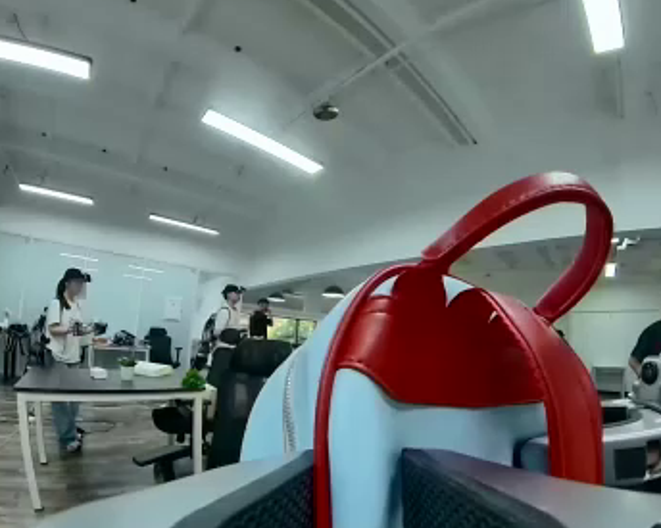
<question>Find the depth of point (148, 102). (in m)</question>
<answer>About 3.247 meters.</answer>
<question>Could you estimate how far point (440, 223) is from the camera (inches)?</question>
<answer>About 128.8 inches.</answer>
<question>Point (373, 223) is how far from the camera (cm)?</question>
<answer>About 406.9 centimeters.</answer>
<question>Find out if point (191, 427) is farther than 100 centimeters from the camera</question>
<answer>Yes.</answer>
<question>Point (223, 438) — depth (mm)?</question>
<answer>About 1189 millimeters.</answer>
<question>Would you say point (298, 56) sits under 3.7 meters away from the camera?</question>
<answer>Yes.</answer>
